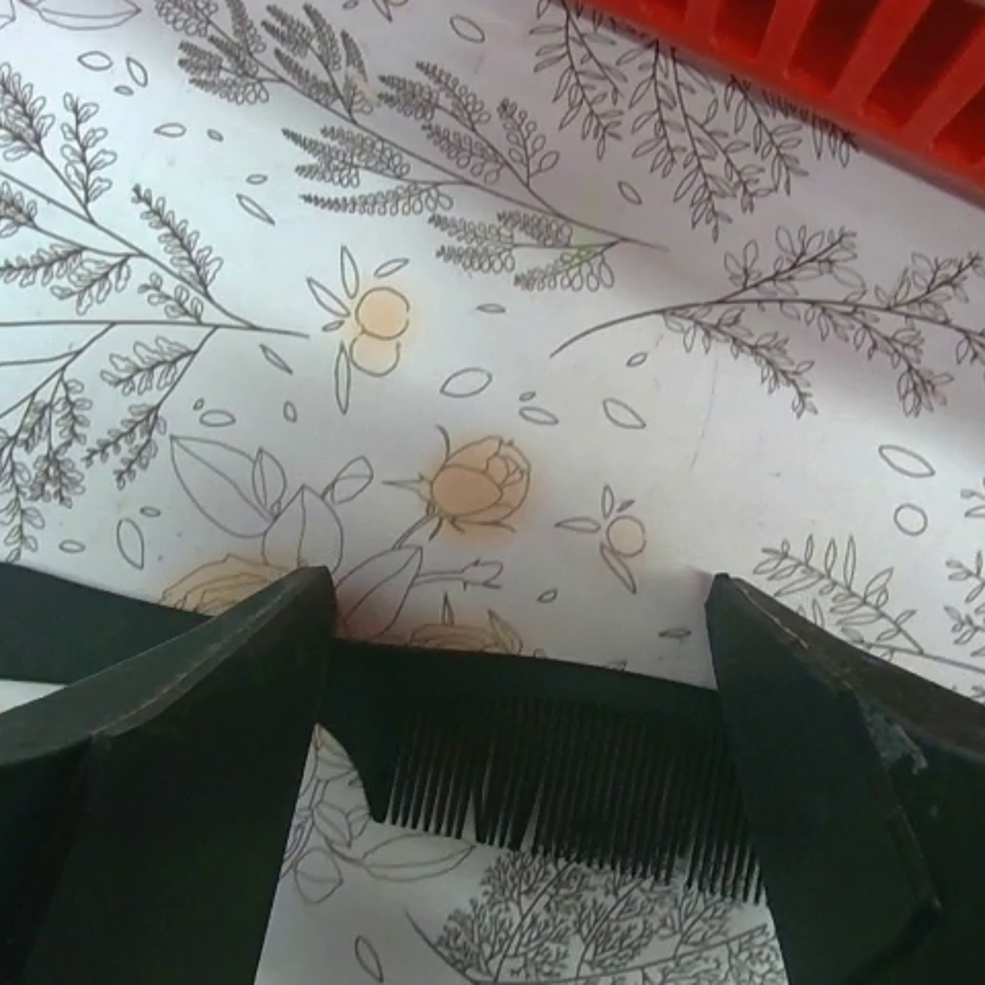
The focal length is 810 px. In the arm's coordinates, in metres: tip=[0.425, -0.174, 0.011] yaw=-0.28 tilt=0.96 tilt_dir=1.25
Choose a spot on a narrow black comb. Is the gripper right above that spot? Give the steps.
Narrow black comb: at (581, 764)
Spot straight below the gripper: (519, 596)
Offset right in the picture ≈ 0.012 m
Offset up in the picture ≈ -0.031 m
Picture right, in the arm's axes = (cos(yaw), sin(yaw)) = (cos(-0.28), sin(-0.28)) = (0.961, -0.276)
Picture up, in the arm's axes = (-sin(yaw), cos(yaw)) = (0.276, 0.961)
Move = offset right · picture right + offset up · picture up = 0.012 · (0.961, -0.276) + (-0.031) · (0.276, 0.961) = (0.003, -0.033) m
Target = tip + move = (0.425, -0.174) + (0.003, -0.033) = (0.428, -0.207) m
Distance to move = √(0.003² + (-0.033)²) = 0.033 m
Lined up (within 0.02 m)? 0.033 ≥ 0.02, so no
